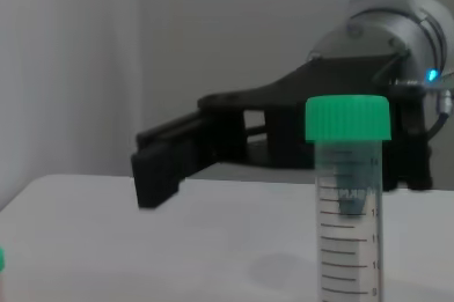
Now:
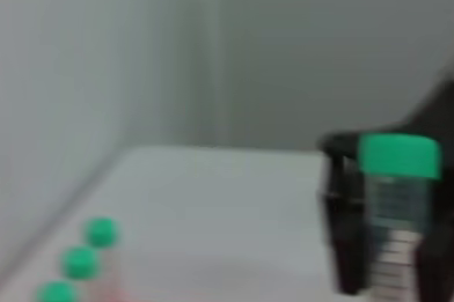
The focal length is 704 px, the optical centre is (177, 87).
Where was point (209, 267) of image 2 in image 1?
[99, 292]
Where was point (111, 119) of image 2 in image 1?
[6, 143]
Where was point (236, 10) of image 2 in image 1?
[139, 35]
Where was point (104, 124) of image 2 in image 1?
out of view
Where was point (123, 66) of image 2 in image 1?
[19, 89]
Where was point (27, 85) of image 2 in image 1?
out of view
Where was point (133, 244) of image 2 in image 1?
[23, 271]
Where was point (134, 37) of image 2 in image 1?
[32, 59]
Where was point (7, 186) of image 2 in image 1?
out of view
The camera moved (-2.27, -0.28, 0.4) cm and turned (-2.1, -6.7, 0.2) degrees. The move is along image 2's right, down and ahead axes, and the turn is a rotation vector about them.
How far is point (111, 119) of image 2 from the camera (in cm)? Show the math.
Match in image 1: (6, 143)
Lens distortion: small
With the camera's turn undone = (6, 143) rotated by (2.1, 6.7, -0.2) degrees = (92, 117)
Parallax in x = 92 − 111 = -19 px
Pixels from centre = 92 − 177 = -85 px
Depth = (focal length × move right − pixels from centre × move ahead) / parallax = (704 × (-2.27) − (-85) × 0.4) / (-19) = (-1598.08 − (-34)) / (-19) = -1564.08 / (-19) = 82.3 cm
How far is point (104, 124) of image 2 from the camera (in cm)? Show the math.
Match in image 1: out of view, so can't triangulate
Depth ≈ 81.1 cm
